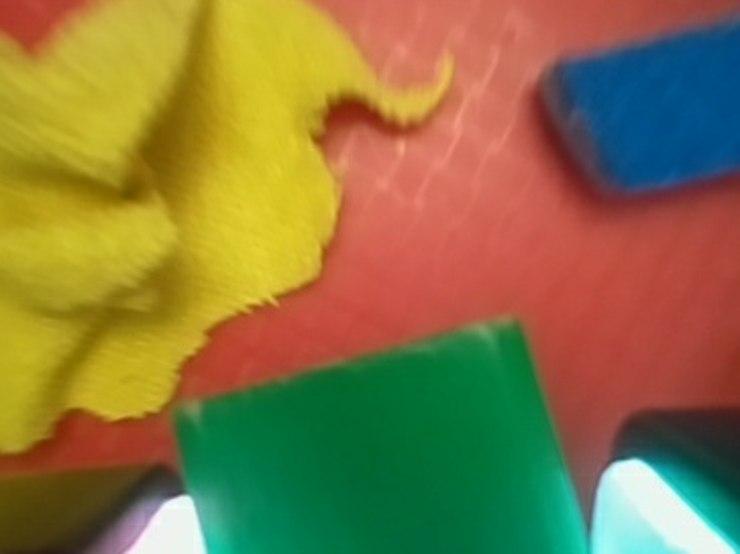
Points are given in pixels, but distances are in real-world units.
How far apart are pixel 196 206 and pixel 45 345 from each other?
0.038 metres

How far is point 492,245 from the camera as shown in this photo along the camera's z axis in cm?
13.4

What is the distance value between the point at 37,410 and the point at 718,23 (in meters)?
0.143

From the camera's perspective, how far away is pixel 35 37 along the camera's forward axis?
0.133 meters

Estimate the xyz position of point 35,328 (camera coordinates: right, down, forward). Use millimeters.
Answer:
(-63, 10, 127)

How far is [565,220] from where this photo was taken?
13.3 cm

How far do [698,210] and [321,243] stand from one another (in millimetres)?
77

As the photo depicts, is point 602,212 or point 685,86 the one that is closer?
point 685,86

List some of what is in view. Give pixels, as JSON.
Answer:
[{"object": "green block", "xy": [388, 530]}]

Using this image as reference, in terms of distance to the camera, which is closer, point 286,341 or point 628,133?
point 628,133

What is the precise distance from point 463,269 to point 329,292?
0.027m

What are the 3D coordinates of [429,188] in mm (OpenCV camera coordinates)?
(12, -18, 133)

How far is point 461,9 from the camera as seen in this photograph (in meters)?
0.132

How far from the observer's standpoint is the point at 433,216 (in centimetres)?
13.4

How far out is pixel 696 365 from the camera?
0.134 m

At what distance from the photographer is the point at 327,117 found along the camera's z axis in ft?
0.435

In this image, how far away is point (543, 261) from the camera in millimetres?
134

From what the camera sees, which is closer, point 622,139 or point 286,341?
point 622,139
